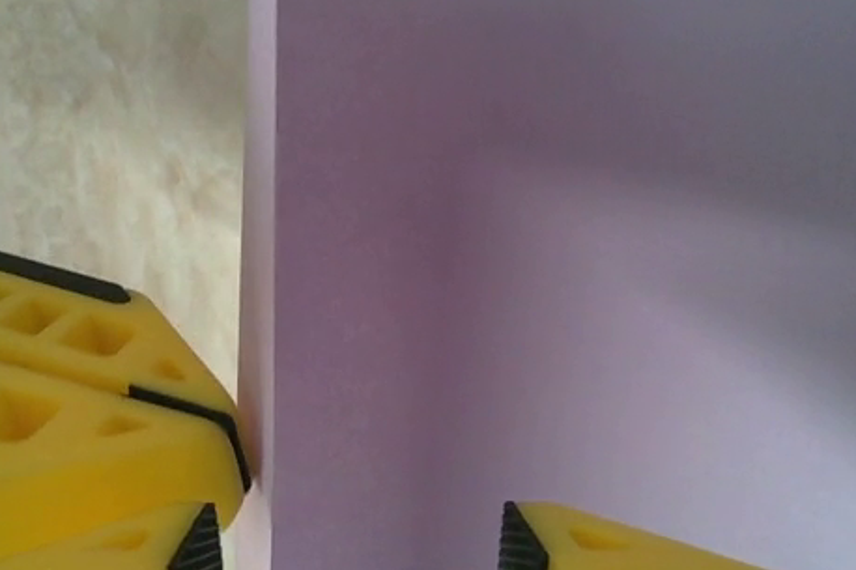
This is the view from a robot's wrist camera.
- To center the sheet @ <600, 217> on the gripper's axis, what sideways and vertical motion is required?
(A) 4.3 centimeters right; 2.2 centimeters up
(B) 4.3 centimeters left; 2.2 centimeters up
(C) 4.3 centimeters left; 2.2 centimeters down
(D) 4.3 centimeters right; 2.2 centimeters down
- A
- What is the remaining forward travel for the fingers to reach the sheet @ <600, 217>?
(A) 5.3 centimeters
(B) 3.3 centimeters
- A
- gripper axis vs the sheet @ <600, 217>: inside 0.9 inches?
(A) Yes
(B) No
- B
